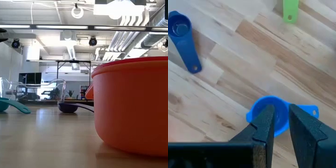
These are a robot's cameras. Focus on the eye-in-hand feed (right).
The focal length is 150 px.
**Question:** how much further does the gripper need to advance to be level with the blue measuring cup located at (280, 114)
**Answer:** Approximately 16.4 centimeters.

